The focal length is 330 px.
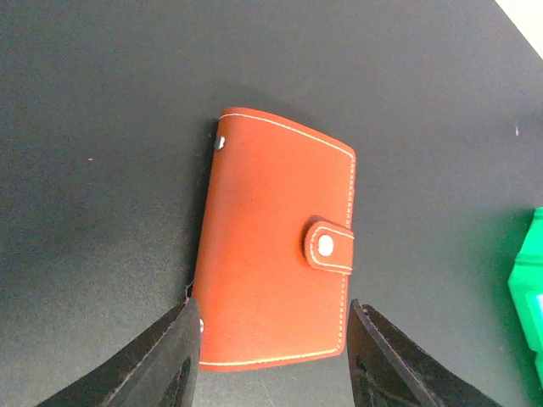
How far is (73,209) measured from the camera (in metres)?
0.114

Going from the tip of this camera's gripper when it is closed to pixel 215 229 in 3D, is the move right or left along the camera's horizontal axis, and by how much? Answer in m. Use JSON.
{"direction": "left", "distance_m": 0.023}

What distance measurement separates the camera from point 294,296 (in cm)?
14.7

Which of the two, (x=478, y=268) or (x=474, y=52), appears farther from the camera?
(x=474, y=52)

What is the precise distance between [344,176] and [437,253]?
0.143m

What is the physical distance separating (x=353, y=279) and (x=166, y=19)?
0.544 feet

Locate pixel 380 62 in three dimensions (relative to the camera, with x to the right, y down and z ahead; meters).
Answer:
(0.076, -0.101, 0.231)

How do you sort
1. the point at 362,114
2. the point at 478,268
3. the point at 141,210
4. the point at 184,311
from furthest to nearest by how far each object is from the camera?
the point at 478,268
the point at 362,114
the point at 141,210
the point at 184,311

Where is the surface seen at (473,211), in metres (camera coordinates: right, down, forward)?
(0.187, 0.005, 0.308)

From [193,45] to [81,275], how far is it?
0.105 metres

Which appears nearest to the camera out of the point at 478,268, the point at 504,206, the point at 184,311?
the point at 184,311

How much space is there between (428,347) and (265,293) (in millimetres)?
176

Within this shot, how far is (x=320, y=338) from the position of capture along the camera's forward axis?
15.5cm

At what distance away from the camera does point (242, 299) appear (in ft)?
0.431

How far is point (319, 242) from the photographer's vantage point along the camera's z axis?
0.499 ft

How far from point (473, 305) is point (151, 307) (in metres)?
0.289

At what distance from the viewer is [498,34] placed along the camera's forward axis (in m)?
0.379

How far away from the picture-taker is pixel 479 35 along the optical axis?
344 millimetres

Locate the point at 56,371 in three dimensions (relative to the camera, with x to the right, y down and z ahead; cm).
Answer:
(-7.1, 5.5, 10.9)

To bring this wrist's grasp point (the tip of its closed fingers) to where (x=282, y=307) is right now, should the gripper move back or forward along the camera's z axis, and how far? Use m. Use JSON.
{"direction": "forward", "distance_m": 0.047}

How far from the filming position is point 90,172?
11.8 centimetres

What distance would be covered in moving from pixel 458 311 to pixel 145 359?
0.290 metres

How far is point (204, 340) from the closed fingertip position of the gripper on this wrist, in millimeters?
41

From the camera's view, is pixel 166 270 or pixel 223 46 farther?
pixel 223 46

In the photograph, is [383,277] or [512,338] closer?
[383,277]

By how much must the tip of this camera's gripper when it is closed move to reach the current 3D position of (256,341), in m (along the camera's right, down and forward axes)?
(-0.007, 0.021, 0.038)

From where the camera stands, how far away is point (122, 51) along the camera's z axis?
0.128m
